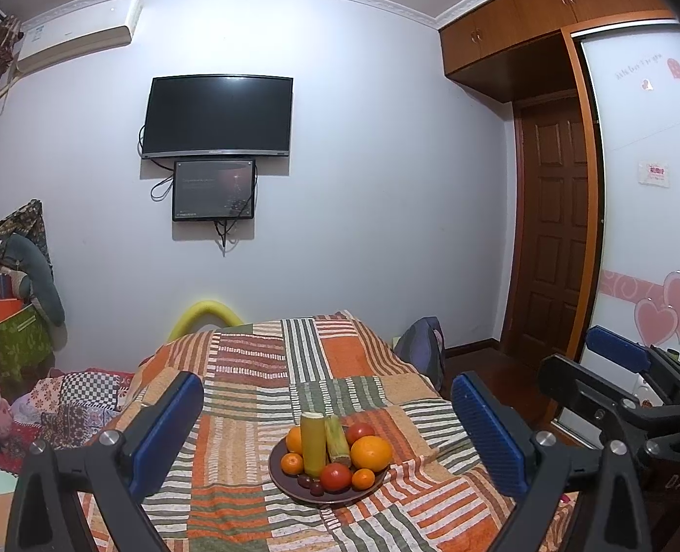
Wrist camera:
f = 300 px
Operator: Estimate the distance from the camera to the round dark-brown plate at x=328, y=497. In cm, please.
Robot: 34.7
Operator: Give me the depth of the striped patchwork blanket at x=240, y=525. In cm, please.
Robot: 27.9
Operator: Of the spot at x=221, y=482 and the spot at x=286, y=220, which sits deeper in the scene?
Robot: spot at x=286, y=220
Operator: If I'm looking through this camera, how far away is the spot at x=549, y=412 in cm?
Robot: 110.1
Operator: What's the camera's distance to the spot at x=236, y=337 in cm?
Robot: 76.5
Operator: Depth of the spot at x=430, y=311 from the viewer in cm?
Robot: 194.8
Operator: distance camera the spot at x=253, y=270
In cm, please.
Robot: 147.5
